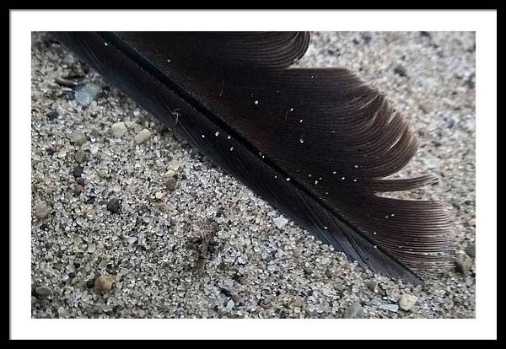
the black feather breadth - 26 millimeters
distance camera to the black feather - 128 millimeters
